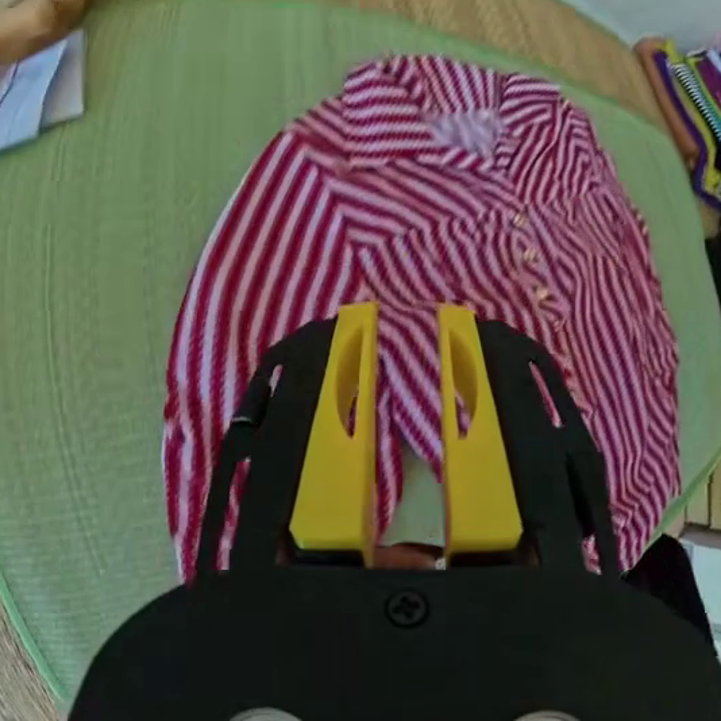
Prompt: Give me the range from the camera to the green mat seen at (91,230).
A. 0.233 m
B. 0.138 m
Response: A

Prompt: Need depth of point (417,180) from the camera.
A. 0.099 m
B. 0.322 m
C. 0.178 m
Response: B

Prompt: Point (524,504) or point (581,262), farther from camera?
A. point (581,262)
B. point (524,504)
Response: A

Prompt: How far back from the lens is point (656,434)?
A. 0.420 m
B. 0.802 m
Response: A

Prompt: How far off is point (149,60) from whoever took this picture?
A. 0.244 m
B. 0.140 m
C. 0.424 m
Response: A

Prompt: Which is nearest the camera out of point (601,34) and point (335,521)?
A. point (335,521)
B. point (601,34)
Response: A

